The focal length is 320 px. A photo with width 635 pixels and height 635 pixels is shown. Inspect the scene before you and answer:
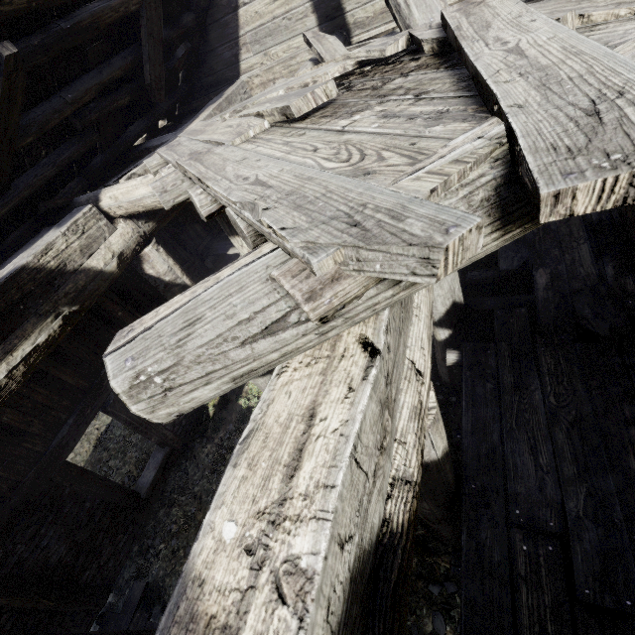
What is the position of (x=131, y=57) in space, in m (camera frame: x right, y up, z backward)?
(-2.86, 4.00, -4.88)

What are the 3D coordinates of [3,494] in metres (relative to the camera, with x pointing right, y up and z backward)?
(-5.23, -2.95, -5.29)

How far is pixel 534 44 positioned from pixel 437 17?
8.18 ft

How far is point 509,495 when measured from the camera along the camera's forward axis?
10.3 ft

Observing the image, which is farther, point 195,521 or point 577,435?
point 195,521

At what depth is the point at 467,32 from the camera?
1777mm

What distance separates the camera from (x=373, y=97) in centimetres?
204

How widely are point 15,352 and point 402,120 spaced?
165 inches

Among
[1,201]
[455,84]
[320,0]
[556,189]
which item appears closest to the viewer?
[556,189]

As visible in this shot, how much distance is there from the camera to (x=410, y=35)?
2.64 m

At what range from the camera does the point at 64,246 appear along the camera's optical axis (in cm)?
377

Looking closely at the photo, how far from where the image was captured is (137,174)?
4.62 meters

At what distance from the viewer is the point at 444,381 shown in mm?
6066

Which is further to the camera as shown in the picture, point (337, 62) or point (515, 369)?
point (515, 369)

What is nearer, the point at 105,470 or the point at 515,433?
the point at 515,433

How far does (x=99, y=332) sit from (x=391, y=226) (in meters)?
7.45

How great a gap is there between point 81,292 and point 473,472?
496 cm

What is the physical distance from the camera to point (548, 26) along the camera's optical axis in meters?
1.43

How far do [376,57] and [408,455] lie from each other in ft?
10.6

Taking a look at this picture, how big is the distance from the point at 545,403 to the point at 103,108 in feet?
23.8

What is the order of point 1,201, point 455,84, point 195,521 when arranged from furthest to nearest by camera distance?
point 195,521
point 1,201
point 455,84

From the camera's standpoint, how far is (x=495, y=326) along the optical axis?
4352 millimetres

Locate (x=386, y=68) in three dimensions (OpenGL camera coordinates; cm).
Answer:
(55, 200, -255)
